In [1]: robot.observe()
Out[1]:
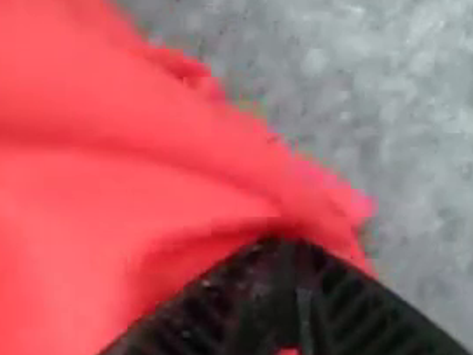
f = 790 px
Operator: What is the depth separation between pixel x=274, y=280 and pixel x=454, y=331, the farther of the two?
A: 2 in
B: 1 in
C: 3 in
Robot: B: 1 in
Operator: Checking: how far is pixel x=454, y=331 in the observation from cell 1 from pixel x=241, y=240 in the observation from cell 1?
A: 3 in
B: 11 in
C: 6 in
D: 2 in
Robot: D: 2 in
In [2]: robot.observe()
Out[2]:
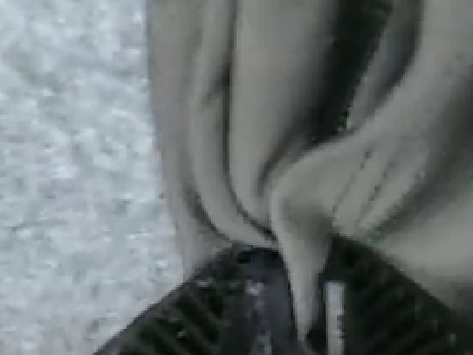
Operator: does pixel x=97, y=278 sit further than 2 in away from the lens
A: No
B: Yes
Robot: B: Yes
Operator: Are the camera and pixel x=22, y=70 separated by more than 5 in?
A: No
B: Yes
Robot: A: No
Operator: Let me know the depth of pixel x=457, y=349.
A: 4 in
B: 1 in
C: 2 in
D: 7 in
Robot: A: 4 in
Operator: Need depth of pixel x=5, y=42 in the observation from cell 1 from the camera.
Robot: 5 in
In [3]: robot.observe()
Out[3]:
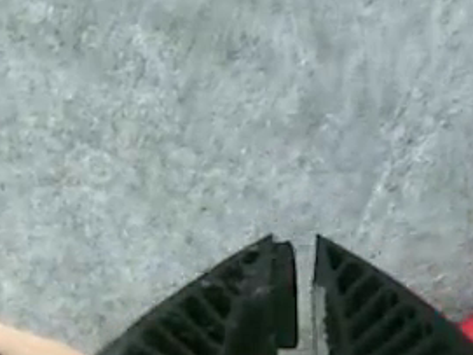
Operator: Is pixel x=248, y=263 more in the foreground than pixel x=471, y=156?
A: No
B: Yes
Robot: B: Yes
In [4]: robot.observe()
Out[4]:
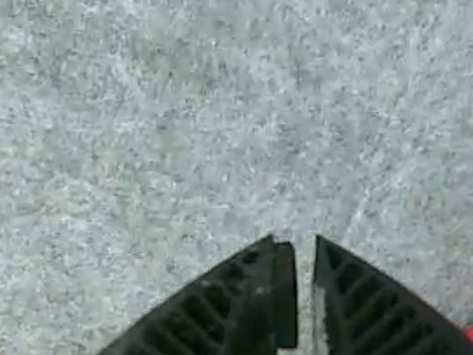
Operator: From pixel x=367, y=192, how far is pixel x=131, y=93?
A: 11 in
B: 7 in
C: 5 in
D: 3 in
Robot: D: 3 in
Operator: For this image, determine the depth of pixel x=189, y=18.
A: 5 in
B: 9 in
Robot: B: 9 in
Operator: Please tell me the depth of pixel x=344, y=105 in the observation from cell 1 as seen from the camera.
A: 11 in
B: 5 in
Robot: B: 5 in
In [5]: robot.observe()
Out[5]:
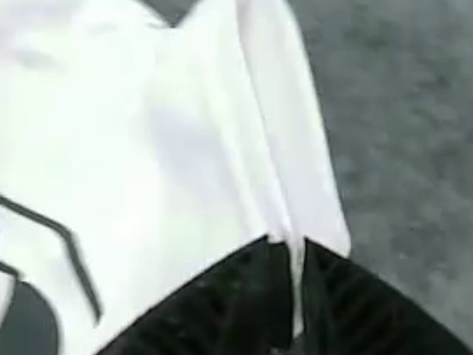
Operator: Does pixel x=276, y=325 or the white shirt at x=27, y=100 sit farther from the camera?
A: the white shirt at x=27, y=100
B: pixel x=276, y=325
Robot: A: the white shirt at x=27, y=100
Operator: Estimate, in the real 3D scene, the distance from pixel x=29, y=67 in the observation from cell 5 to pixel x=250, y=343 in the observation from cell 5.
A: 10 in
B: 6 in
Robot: B: 6 in
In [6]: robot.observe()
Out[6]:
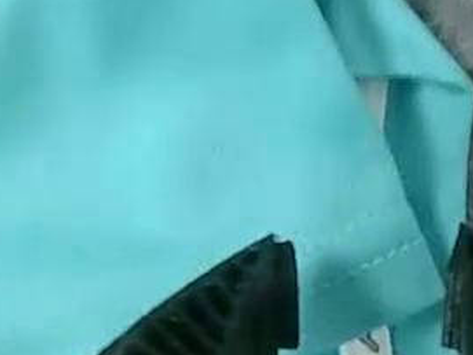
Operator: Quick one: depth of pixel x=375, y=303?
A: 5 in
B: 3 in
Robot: A: 5 in
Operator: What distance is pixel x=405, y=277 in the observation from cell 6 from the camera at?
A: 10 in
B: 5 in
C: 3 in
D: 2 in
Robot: B: 5 in
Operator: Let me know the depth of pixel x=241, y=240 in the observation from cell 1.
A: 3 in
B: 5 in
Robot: B: 5 in
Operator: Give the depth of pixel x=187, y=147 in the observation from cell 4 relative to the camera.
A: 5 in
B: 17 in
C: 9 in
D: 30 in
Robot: C: 9 in
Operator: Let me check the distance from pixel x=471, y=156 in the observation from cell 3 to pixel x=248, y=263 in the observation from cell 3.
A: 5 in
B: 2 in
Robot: A: 5 in
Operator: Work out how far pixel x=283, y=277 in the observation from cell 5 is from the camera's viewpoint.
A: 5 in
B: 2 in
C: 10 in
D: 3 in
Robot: A: 5 in
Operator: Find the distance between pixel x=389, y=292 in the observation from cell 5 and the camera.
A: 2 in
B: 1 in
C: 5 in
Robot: C: 5 in
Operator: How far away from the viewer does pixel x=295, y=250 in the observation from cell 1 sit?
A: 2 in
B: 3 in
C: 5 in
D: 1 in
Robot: C: 5 in
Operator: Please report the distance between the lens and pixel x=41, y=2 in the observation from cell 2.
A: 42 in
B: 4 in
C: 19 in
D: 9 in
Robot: B: 4 in
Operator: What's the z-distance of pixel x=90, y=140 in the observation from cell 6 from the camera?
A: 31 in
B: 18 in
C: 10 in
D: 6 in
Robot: D: 6 in
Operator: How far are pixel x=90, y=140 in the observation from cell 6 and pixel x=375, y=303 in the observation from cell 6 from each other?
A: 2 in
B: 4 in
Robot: A: 2 in
